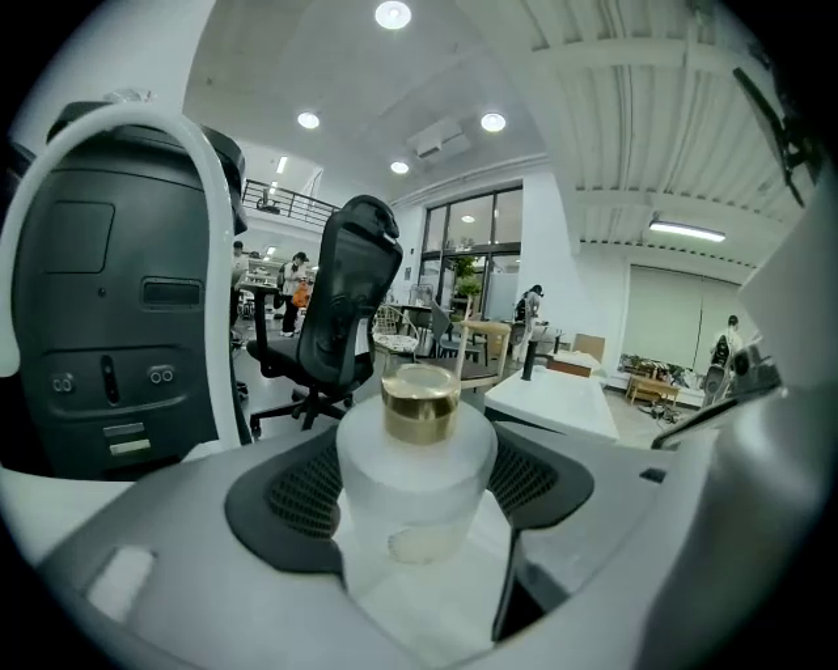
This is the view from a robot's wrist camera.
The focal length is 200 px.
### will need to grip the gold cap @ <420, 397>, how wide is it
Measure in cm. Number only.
2.5

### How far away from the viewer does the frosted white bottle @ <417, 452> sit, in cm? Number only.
6.3

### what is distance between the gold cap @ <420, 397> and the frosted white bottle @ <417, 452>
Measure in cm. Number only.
2.2

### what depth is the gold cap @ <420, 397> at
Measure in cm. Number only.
5.9

